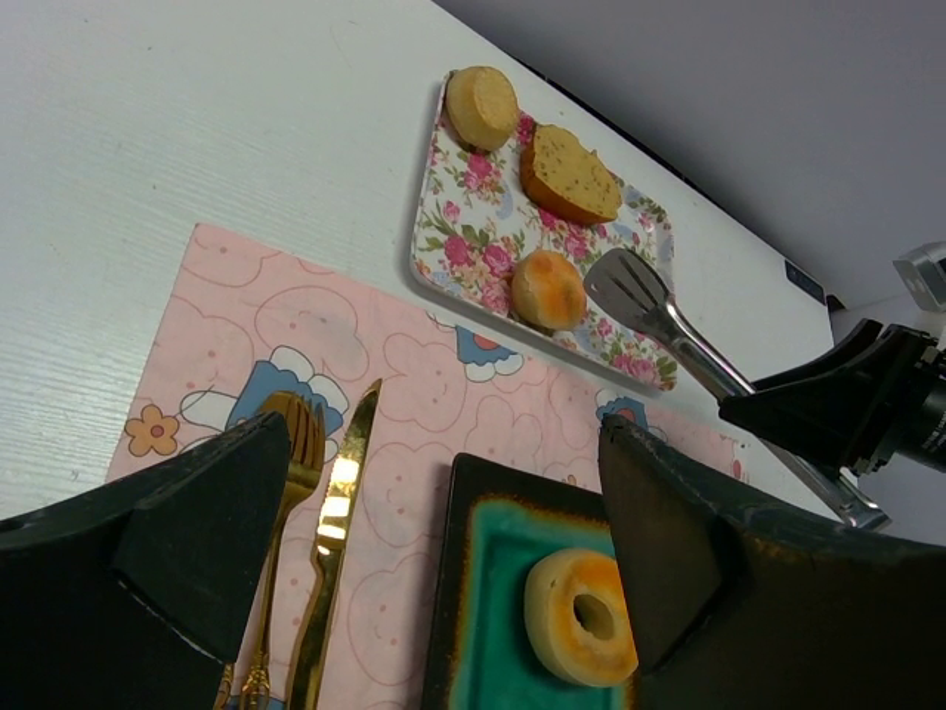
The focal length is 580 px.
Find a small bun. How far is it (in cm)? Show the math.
Pixel: (550, 299)
Edges: (549, 252), (549, 329)
Span in the image = 329 − 252 = 77 px
Actual span ≈ 6.1 cm
Distance = focal length × actual span ÷ span in the image = 580 × 6.1 ÷ 77 = 45.9 cm
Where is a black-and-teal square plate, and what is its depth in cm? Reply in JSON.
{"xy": [510, 518], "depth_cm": 39.6}
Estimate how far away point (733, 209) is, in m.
0.756
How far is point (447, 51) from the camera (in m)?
0.513
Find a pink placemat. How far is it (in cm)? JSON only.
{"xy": [260, 321], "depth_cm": 34.8}
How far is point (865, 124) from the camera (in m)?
0.613
